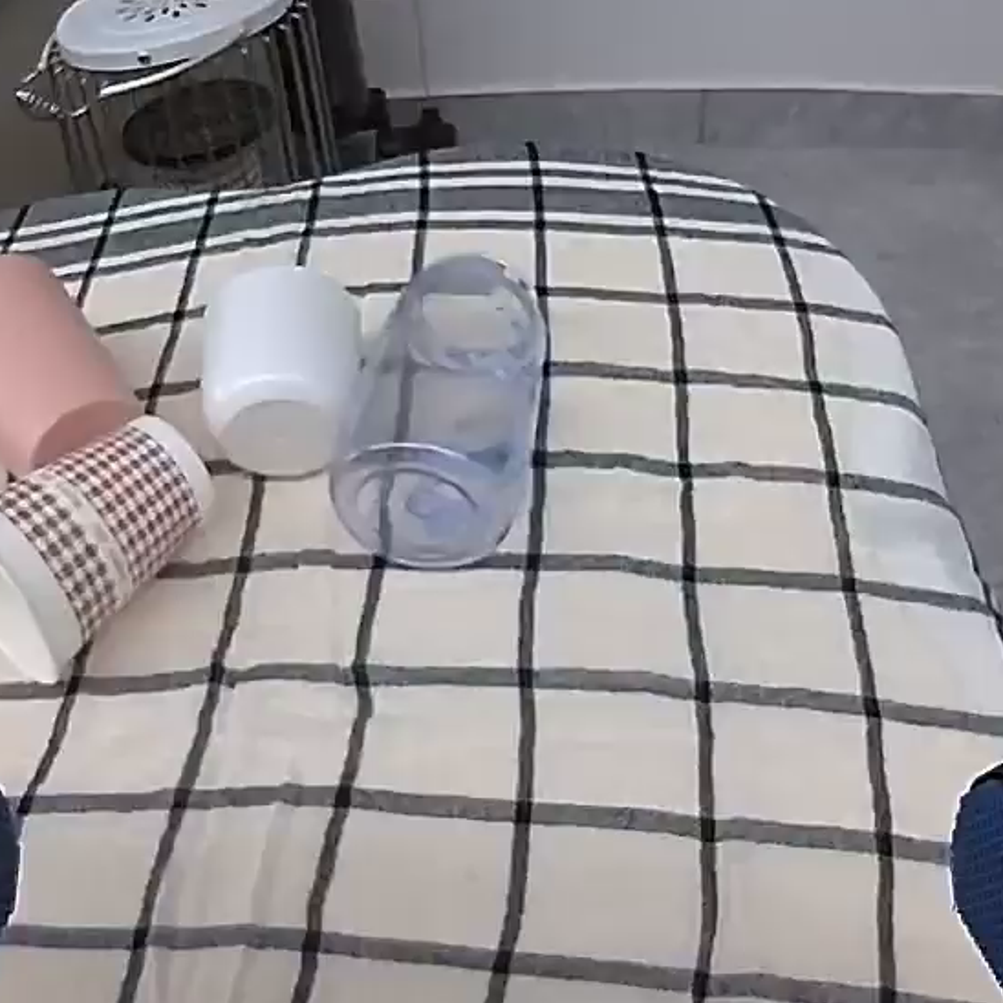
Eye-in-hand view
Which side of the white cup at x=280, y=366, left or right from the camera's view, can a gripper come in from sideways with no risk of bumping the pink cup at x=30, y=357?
right

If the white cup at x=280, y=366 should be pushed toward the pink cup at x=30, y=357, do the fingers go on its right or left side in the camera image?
right

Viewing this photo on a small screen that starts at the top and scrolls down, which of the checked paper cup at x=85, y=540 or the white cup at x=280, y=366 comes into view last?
the checked paper cup

